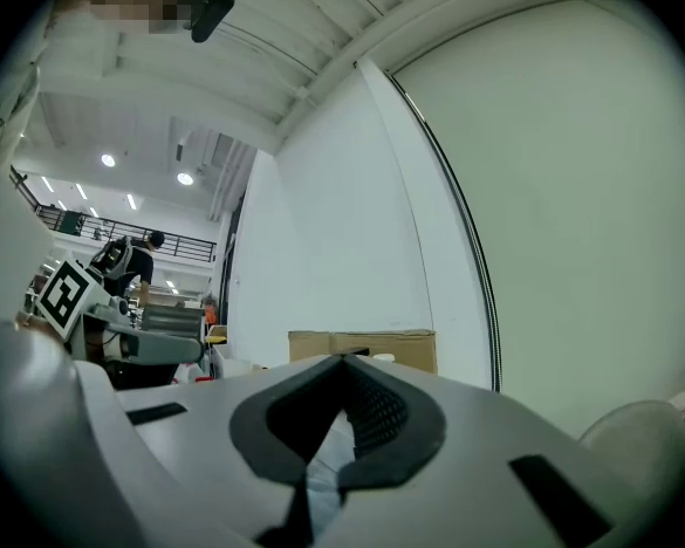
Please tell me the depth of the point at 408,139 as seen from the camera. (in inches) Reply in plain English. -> In camera coordinates, the point at 408,139 has a depth of 17.0 inches.
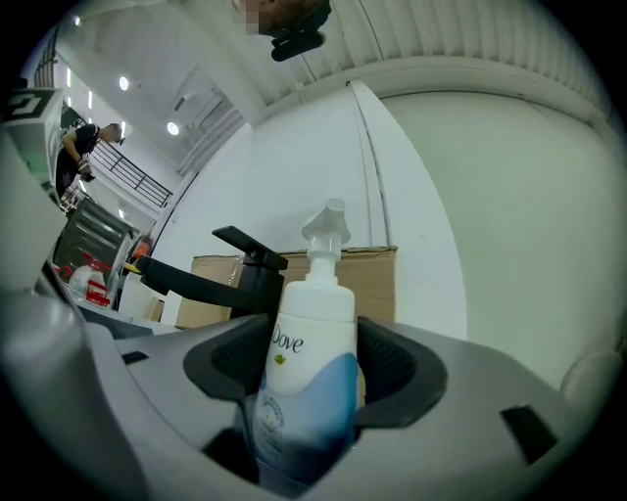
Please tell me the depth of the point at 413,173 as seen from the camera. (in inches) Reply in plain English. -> In camera coordinates, the point at 413,173 has a depth of 8.9 inches.
